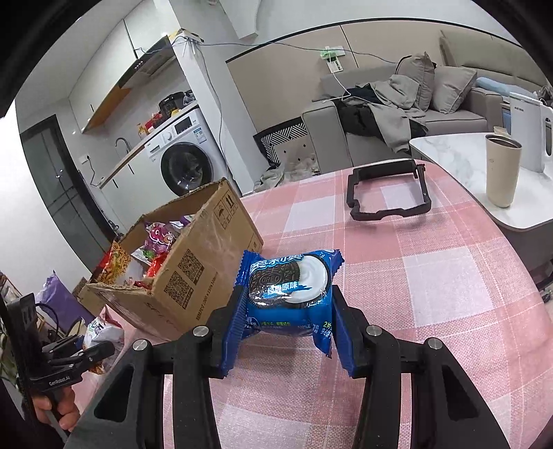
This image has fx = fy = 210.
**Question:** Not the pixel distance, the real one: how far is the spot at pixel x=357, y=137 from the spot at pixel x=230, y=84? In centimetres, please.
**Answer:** 165.8 centimetres.

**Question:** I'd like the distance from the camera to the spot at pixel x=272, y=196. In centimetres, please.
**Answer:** 46.6 centimetres.

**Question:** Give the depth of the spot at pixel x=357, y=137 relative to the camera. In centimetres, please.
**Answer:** 116.0 centimetres.

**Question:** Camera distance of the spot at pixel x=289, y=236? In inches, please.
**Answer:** 12.7 inches.

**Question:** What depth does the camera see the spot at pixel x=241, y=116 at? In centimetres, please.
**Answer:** 199.8 centimetres.

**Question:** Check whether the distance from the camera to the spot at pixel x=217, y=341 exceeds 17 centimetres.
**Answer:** No.

